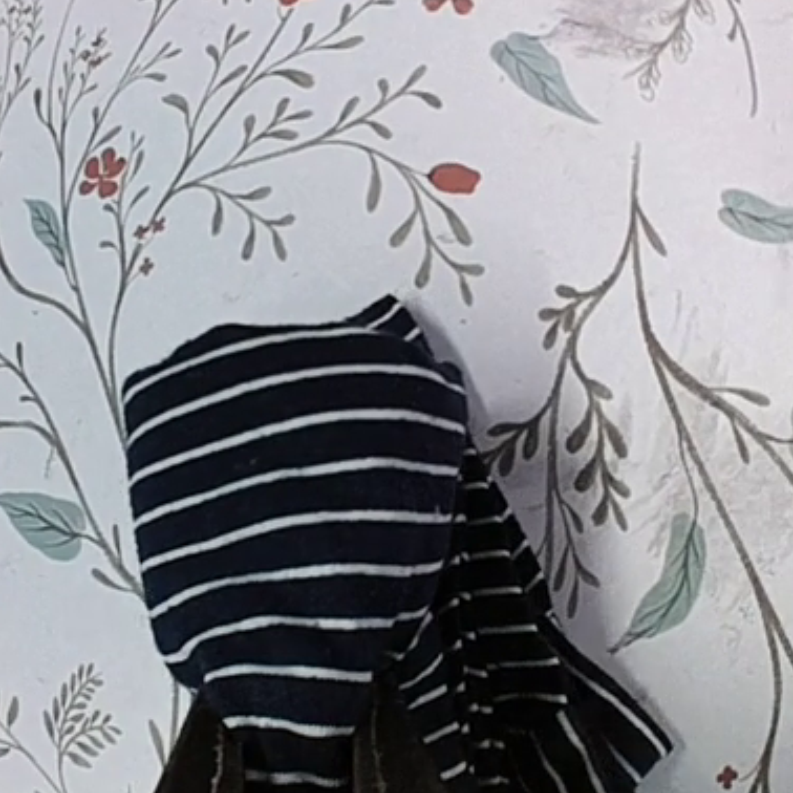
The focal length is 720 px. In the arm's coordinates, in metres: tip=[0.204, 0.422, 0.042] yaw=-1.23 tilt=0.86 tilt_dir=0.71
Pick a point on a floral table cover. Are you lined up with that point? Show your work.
Floral table cover: pixel (603, 99)
Where the gripper would land, going straight down: (300, 703)
Error right in the image ≈ 0.060 m
Error up in the image ≈ 0.111 m
Image right, in the arm's axes = (cos(yaw), sin(yaw)) = (cos(-1.23), sin(-1.23)) = (0.334, -0.942)
Image up, in the arm's axes = (-sin(yaw), cos(yaw)) = (0.942, 0.334)
Move = error right * image right + error up * image up = 0.060 * (0.334, -0.942) + 0.111 * (0.942, 0.334) = (0.125, -0.019) m
Goal = tip + move = (0.204, 0.422) + (0.125, -0.019) = (0.329, 0.403) m
Distance to move = sqrt(0.125^2 + (-0.019)^2) = 0.126 m
Lined up (within 0.02 m)? 0.126 >= 0.02, so no
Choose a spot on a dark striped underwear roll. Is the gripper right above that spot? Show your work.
Dark striped underwear roll: pixel (332, 542)
Where the gripper would land, going straight down: (300, 703)
Error right in the image ≈ 0.011 m
Error up in the image ≈ 0.023 m
Image right, in the arm's axes = (cos(yaw), sin(yaw)) = (cos(-1.23), sin(-1.23)) = (0.334, -0.942)
Image up, in the arm's axes = (-sin(yaw), cos(yaw)) = (0.942, 0.334)
Move = error right * image right + error up * image up = 0.011 * (0.334, -0.942) + 0.023 * (0.942, 0.334) = (0.025, -0.003) m
Goal = tip + move = (0.204, 0.422) + (0.025, -0.003) = (0.229, 0.419) m
Distance to move = sqrt(0.025^2 + (-0.003)^2) = 0.025 m
Lined up (within 0.02 m)? 0.025 >= 0.02, so no
